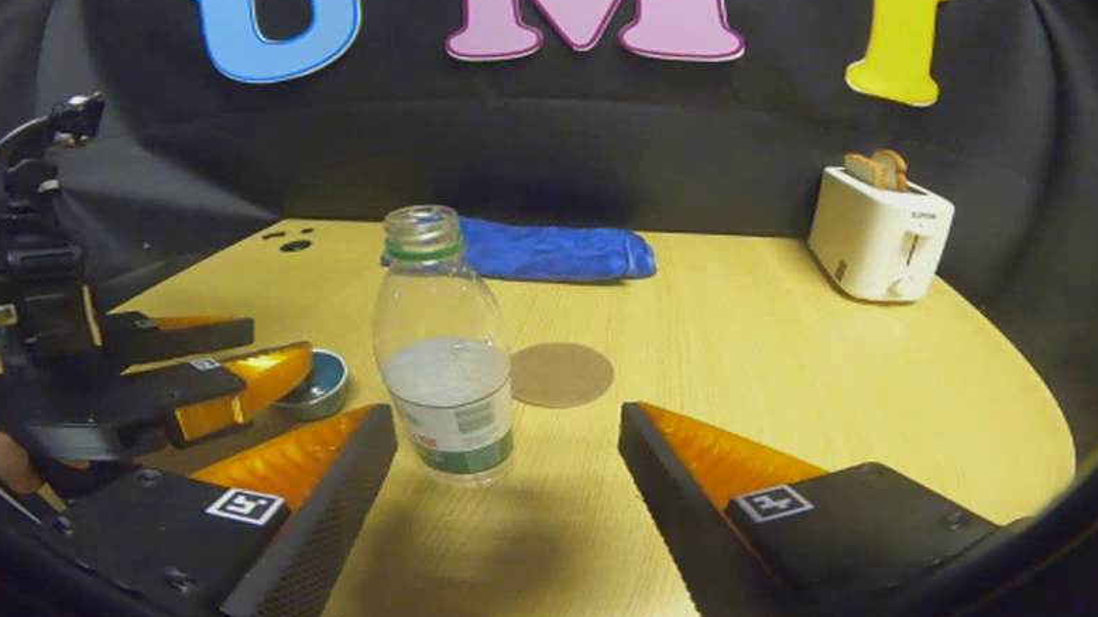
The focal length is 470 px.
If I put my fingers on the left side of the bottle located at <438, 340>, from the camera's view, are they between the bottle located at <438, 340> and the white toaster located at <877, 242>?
No

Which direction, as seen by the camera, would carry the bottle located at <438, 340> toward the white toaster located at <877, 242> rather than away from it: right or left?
Right

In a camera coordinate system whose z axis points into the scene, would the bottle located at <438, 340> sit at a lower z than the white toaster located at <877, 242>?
Yes

